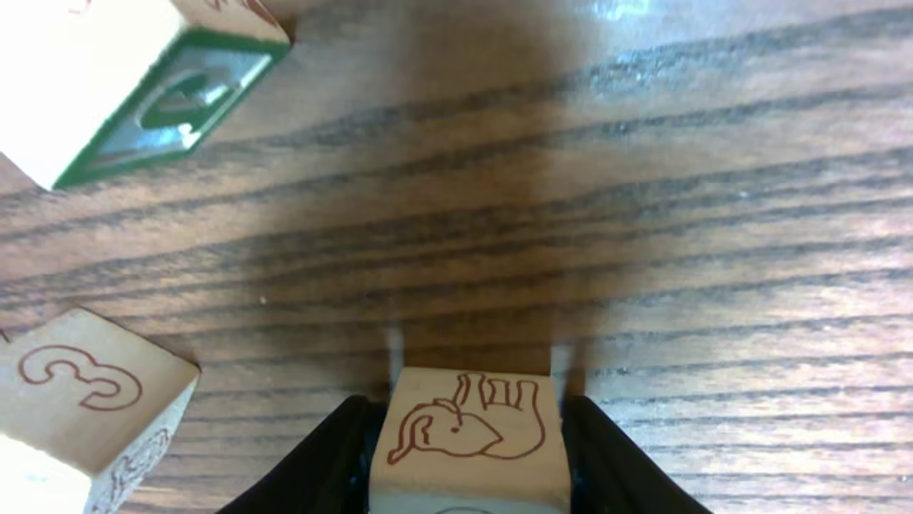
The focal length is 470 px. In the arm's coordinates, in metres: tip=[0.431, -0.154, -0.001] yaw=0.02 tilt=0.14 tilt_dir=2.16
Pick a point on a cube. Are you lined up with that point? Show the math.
Cube: at (471, 457)
Spot straight below the gripper: (454, 409)
Error right in the picture ≈ 0.004 m
Error up in the picture ≈ 0.010 m (as if seen from straight overhead; perspective puts the point's pixel below the landing spot)
Picture right, in the arm's axes = (cos(yaw), sin(yaw)) = (cos(0.02), sin(0.02)) = (1.000, 0.020)
Picture up, in the arm's axes = (-sin(yaw), cos(yaw)) = (-0.020, 1.000)
Move = error right · picture right + error up · picture up = 0.004 · (1.000, 0.020) + 0.010 · (-0.020, 1.000) = (0.004, 0.010) m
Target = tip + move = (0.431, -0.154) + (0.004, 0.010) = (0.435, -0.144) m
Distance to move = √(0.004² + 0.010²) = 0.011 m
Lined up (within 0.02 m)? 0.011 < 0.02, so yes
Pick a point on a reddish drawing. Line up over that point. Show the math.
Reddish drawing: at (116, 384)
Spot straight below the gripper: (454, 409)
Error right in the picture ≈ -0.064 m
Error up in the picture ≈ 0.011 m
Picture right, in the arm's axes = (cos(yaw), sin(yaw)) = (cos(0.02), sin(0.02)) = (1.000, 0.020)
Picture up, in the arm's axes = (-sin(yaw), cos(yaw)) = (-0.020, 1.000)
Move = error right · picture right + error up · picture up = -0.064 · (1.000, 0.020) + 0.011 · (-0.020, 1.000) = (-0.064, 0.010) m
Target = tip + move = (0.431, -0.154) + (-0.064, 0.010) = (0.367, -0.144) m
Distance to move = √((-0.064)² + 0.010²) = 0.065 m
Lined up to begin with (within 0.02 m)? 0.065 ≥ 0.02, so no
